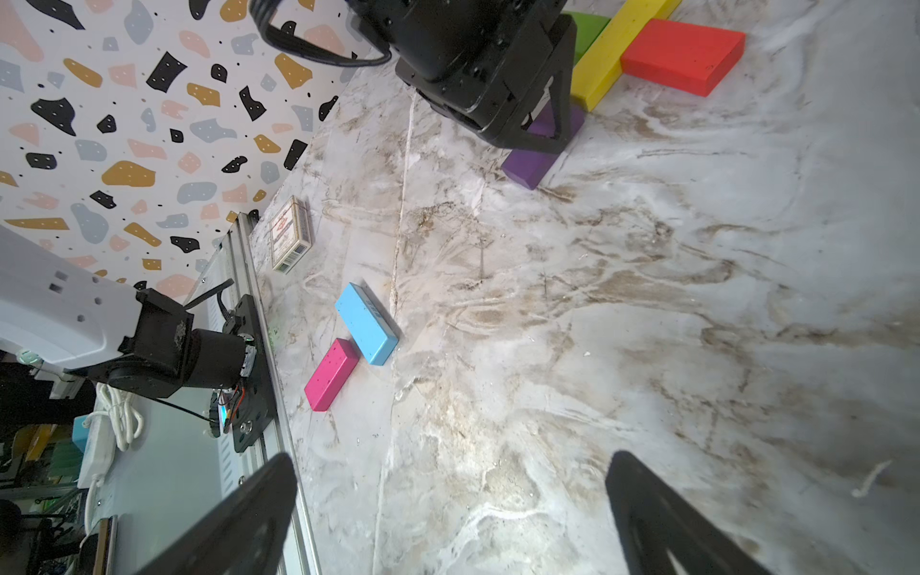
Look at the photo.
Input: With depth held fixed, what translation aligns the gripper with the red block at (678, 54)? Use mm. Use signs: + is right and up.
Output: (138, 118)
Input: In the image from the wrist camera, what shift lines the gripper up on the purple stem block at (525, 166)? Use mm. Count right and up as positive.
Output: (52, 54)
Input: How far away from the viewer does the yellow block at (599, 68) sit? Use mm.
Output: 229
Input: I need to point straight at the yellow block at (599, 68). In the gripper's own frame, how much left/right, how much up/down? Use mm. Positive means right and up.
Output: (102, 114)
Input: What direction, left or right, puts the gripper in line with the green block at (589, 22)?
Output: right
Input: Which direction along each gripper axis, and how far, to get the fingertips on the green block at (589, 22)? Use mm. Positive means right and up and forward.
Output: (102, 145, 242)
